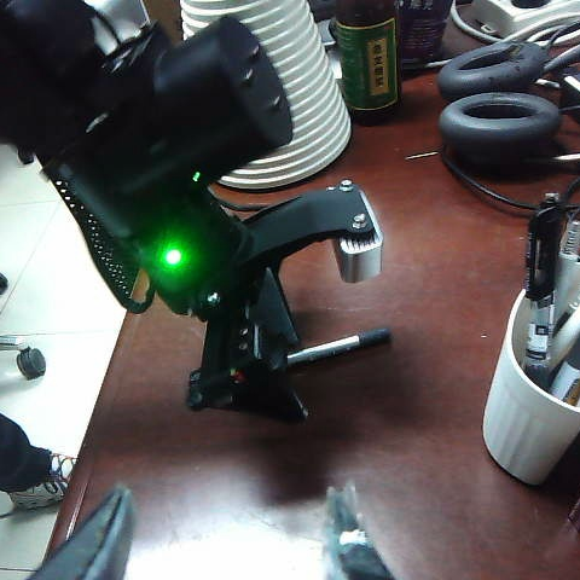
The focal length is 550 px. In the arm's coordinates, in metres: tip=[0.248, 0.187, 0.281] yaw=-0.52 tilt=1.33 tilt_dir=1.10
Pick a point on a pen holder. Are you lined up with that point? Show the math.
Pen holder: at (541, 399)
Where the gripper would land, going straight down: below the image
Error right in the image ≈ 0.102 m
Error up in the image ≈ 0.102 m
Image right, in the arm's axes = (cos(yaw), sin(yaw)) = (cos(-0.52), sin(-0.52)) = (0.868, -0.497)
Image up, in the arm's axes = (-sin(yaw), cos(yaw)) = (0.497, 0.868)
Move = error right * image right + error up * image up = 0.102 * (0.868, -0.497) + 0.102 * (0.497, 0.868) = (0.139, 0.038) m
Goal = tip + move = (0.248, 0.187) + (0.139, 0.038) = (0.387, 0.225) m
Distance to move = sqrt(0.139^2 + 0.038^2) = 0.144 m
Lined up (within 0.02 m)? 0.144 >= 0.02, so no
